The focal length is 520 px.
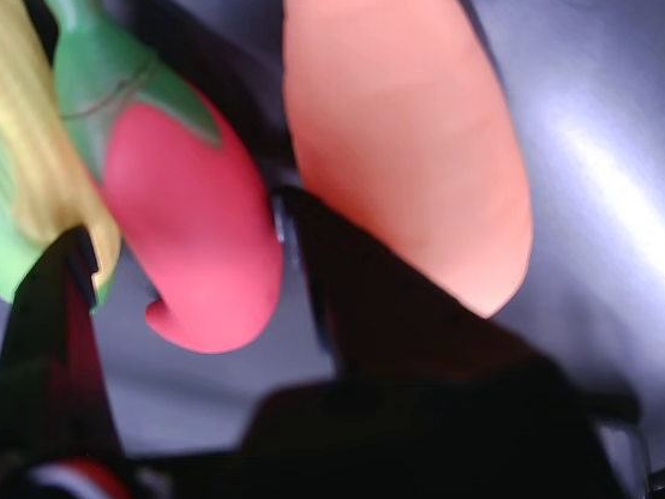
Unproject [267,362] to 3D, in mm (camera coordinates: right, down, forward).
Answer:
(-26, 45, 203)

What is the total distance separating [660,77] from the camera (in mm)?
94

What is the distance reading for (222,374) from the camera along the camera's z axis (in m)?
0.216

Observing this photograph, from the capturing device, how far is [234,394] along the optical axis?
232 millimetres

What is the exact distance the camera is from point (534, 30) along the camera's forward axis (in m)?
0.092

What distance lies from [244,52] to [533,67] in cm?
6.4

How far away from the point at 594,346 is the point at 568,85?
0.122 meters

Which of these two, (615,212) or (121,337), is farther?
(121,337)

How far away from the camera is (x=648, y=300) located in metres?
0.157

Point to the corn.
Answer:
(7,137)

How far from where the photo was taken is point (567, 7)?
3.40 inches

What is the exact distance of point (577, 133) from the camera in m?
0.110

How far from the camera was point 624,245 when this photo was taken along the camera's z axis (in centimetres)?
13.7

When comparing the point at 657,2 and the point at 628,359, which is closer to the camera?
the point at 657,2

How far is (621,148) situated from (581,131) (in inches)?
0.54

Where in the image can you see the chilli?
[186, 216]

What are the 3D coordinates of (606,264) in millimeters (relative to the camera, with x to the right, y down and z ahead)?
(87, 5, 144)

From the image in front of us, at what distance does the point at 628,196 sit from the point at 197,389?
20.0 centimetres

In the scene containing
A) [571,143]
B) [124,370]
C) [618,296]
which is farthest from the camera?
[124,370]
